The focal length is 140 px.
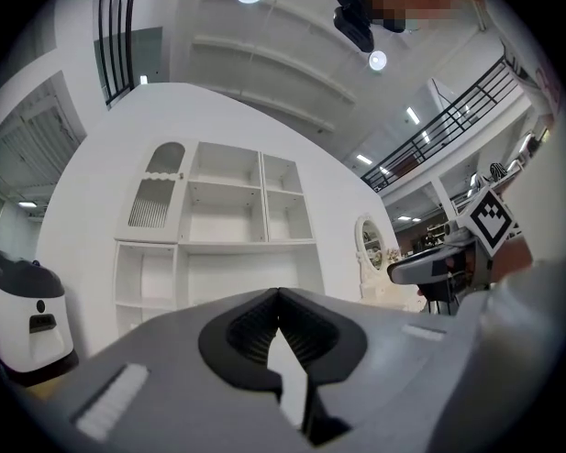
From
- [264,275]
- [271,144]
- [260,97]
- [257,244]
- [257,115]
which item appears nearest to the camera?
[257,244]

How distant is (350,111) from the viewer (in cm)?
377.8

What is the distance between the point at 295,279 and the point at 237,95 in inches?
209.55

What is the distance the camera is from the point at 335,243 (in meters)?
1.194

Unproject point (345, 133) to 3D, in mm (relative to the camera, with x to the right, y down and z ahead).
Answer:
(2460, -3625, 4524)

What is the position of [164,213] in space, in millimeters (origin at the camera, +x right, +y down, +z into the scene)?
(-512, -55, 487)

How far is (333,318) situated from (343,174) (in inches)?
81.00

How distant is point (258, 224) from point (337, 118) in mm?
5726

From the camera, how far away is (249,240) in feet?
2.846

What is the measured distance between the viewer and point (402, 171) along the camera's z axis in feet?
11.507

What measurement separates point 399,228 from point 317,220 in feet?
25.012

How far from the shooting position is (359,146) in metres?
4.720

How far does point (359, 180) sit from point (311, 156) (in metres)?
0.964

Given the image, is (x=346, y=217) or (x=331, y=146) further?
(x=331, y=146)

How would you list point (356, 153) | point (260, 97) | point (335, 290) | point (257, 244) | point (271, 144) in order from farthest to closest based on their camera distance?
point (356, 153) > point (260, 97) > point (271, 144) > point (335, 290) > point (257, 244)

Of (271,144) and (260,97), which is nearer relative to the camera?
(271,144)

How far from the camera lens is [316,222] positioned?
1181mm

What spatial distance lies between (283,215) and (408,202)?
5.814 metres

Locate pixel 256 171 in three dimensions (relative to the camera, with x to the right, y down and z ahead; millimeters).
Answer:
(-175, -360, 862)

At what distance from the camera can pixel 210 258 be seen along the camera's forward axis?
0.732 meters

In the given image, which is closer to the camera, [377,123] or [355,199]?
[355,199]

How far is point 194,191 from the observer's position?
0.663 meters

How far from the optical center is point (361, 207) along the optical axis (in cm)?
166.9
